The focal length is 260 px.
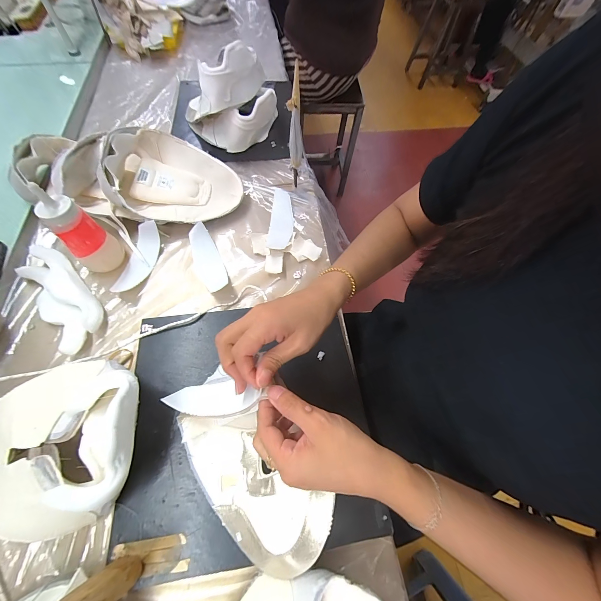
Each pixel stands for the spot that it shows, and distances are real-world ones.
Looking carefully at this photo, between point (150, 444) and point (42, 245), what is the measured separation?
0.412 m

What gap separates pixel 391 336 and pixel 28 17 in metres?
1.277

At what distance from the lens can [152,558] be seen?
11.01 inches

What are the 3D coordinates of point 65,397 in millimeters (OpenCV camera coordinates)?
(-262, 108, 295)

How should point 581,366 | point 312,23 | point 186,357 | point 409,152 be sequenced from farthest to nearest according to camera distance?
point 409,152 → point 312,23 → point 186,357 → point 581,366

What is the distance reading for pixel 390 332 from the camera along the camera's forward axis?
0.445 meters

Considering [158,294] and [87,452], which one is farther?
[158,294]

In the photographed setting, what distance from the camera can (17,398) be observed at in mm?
319

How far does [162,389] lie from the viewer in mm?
355

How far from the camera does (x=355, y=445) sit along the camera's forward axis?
0.206 meters

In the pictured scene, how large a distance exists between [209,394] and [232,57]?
1.880 ft

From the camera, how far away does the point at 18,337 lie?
1.305ft

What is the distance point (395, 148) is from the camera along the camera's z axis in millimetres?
1751

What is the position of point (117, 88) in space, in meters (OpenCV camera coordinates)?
(-0.482, -0.558, 0.696)

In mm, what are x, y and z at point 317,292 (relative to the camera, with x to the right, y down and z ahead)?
(18, -9, 274)

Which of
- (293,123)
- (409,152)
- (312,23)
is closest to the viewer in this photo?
(293,123)

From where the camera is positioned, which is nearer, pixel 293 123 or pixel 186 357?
pixel 186 357

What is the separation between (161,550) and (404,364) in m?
0.360

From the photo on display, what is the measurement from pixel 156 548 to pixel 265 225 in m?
0.483

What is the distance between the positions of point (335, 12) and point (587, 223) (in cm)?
116.9

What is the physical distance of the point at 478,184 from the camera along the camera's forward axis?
22.7cm

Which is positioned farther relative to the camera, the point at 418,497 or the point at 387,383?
the point at 387,383

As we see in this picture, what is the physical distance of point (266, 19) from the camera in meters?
0.943
